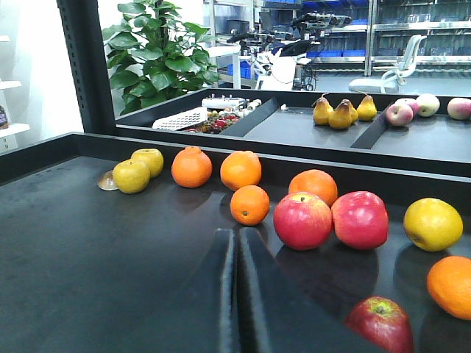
To point right at the dark apple seen at (x=377, y=318), I need to shift 0.14 metres to the right and 0.20 metres down.
